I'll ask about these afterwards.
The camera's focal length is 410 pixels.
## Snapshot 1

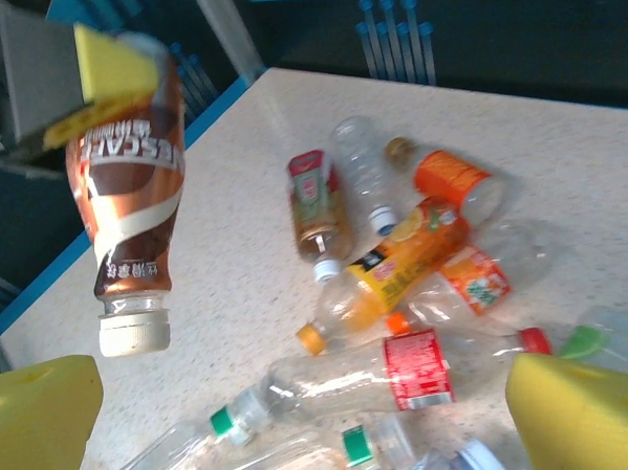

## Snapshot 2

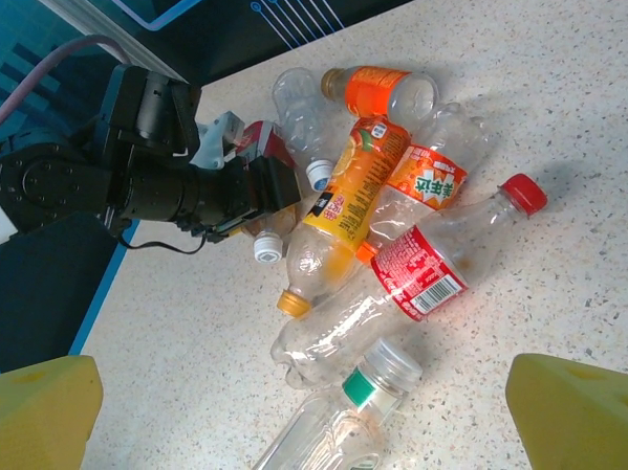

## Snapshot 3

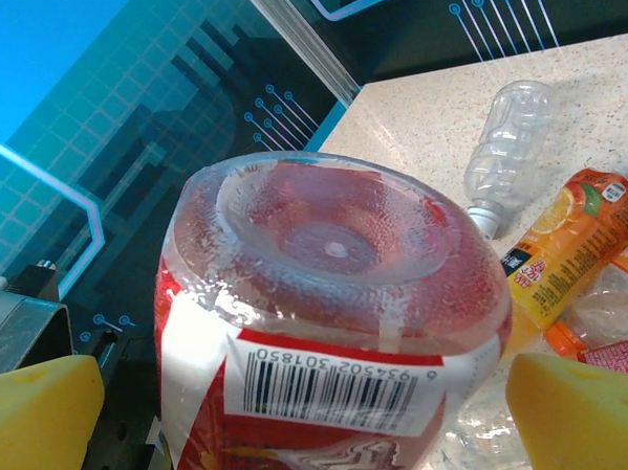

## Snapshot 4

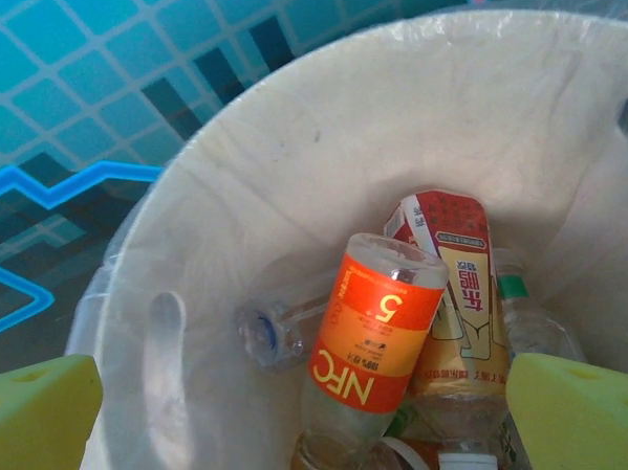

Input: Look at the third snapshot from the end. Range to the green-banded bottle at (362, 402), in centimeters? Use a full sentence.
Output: The green-banded bottle at (362, 402) is at a depth of 28.7 cm.
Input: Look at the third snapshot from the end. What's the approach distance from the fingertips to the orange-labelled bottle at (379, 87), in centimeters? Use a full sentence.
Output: Only counting the approach direction, the orange-labelled bottle at (379, 87) is forward of the fingertip plane by 34.9 cm.
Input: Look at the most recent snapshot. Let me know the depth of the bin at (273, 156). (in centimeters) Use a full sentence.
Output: In camera coordinates, the bin at (273, 156) has a depth of 25.3 cm.
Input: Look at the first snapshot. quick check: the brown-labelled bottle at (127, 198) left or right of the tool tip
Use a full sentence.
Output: The brown-labelled bottle at (127, 198) lies to the gripper's left.
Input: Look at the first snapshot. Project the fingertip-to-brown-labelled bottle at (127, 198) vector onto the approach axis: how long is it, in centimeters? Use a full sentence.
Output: Moving straight along its axis, the tool tip reaches the level of the brown-labelled bottle at (127, 198) after 11.5 cm.
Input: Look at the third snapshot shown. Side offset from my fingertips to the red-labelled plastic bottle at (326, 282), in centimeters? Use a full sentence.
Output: The horizontal offset in the image from the tool tip to the red-labelled plastic bottle at (326, 282) is 0.4 cm to the right.
